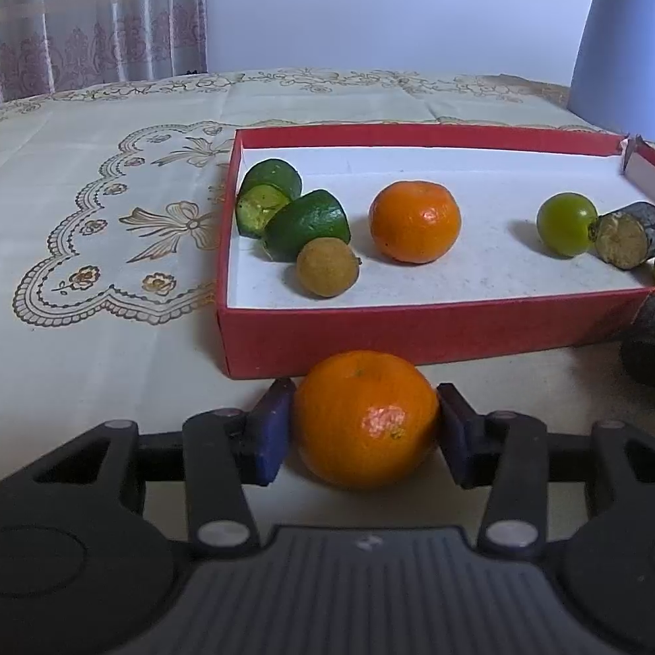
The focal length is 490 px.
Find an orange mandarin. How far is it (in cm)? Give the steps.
Location: (363, 417)
Edges: (294, 413), (435, 427)
Span in pixels = sqrt((435 - 294)^2 + (427 - 413)^2) = 142 px
Real span: about 3.8 cm
Depth = focal length * real span / span in pixels = 490 * 3.8 / 142 = 13.1 cm
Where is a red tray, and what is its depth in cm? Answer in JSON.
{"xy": [383, 332], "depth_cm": 17.0}
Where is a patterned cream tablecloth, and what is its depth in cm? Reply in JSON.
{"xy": [53, 225], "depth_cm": 25.9}
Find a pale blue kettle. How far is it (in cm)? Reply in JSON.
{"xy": [640, 47], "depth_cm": 45.9}
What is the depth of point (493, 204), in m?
0.30
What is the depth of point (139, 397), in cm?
16.2
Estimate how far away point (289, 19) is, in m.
1.13
